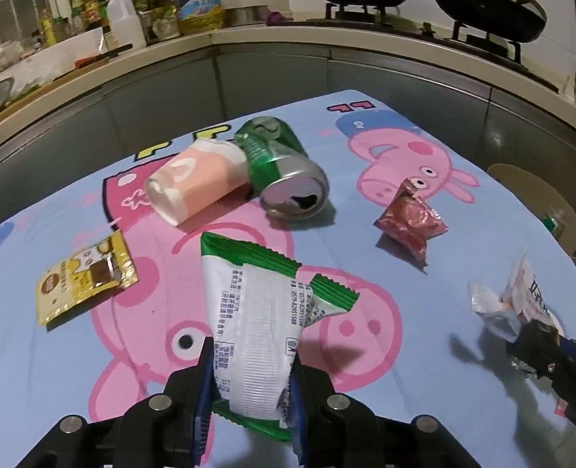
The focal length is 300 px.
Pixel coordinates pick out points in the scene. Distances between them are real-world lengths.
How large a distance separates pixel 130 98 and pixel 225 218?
0.594 m

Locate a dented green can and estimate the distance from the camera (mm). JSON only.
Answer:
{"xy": [286, 169], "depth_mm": 209}

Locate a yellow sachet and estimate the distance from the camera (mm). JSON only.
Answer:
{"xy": [85, 278], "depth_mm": 197}

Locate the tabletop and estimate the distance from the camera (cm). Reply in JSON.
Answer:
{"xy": [9, 373], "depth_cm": 14.3}

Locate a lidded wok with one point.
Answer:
[489, 4]

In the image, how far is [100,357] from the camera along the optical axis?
0.164 m

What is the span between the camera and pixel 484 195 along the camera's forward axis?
28.5 centimetres

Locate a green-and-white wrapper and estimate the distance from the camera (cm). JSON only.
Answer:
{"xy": [257, 319], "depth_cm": 9.5}

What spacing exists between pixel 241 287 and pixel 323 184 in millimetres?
143

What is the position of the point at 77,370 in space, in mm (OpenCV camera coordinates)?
(-148, 94, 155)

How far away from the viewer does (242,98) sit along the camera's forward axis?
82.7 centimetres

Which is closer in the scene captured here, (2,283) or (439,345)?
(439,345)

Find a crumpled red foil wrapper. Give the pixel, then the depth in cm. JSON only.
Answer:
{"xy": [412, 222], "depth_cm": 22.6}

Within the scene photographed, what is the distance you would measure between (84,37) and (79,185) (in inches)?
36.75

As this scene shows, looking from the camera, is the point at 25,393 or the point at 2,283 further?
the point at 2,283

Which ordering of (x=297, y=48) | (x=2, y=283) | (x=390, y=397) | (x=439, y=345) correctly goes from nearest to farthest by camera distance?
(x=390, y=397) → (x=439, y=345) → (x=2, y=283) → (x=297, y=48)

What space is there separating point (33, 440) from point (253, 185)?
0.261 meters

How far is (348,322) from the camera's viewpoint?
187 millimetres

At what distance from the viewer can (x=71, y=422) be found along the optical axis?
0.049 meters

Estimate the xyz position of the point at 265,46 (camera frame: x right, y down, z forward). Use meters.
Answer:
(-0.041, -0.495, 0.671)

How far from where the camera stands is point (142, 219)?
0.859ft

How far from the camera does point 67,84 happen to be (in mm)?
460

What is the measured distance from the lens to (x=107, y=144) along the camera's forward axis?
2.016ft
